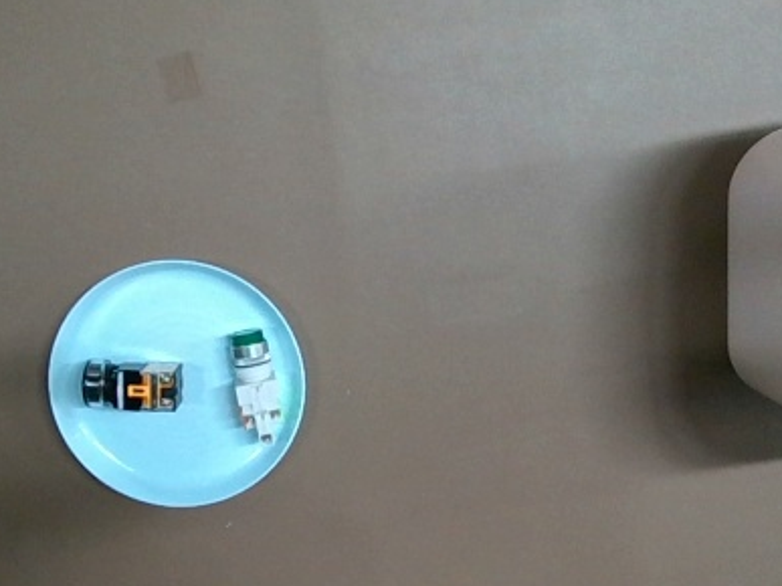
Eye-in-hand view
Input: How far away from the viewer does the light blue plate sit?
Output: 0.567 meters
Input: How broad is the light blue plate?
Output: 0.185 meters
